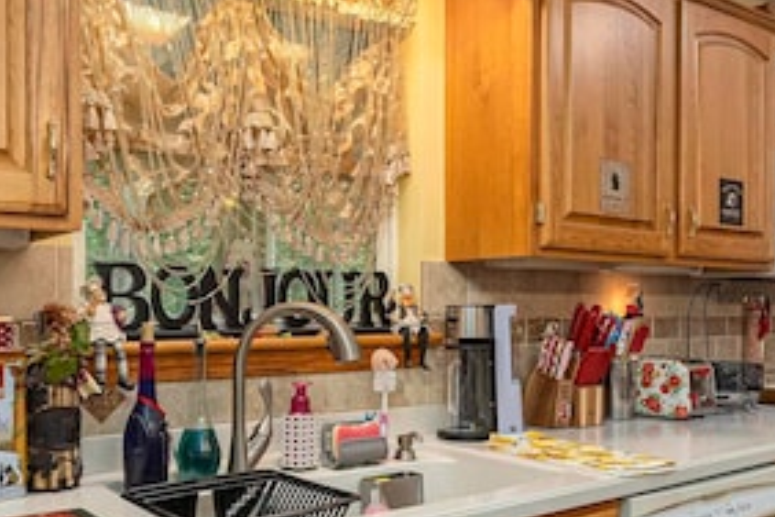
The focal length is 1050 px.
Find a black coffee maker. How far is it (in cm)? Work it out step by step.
Pixel: (468, 372)
Endpoints: (468, 438), (471, 306)
Size in the image = sqrt((471 - 468)^2 + (438 - 306)^2) = 132 px
Actual size ≈ 28.9 cm
Distance = focal length * actual size / size in the image = 1050 * 28.9 / 132 = 229.9 cm
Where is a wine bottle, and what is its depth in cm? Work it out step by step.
Pixel: (147, 422)
Endpoints: (144, 485), (149, 320)
Size in the image = sqrt((149 - 144)^2 + (485 - 320)^2) = 165 px
Actual size ≈ 27.7 cm
Distance = focal length * actual size / size in the image = 1050 * 27.7 / 165 = 176.3 cm
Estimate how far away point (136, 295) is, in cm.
195.0
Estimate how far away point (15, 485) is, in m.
1.664
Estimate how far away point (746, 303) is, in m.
3.228
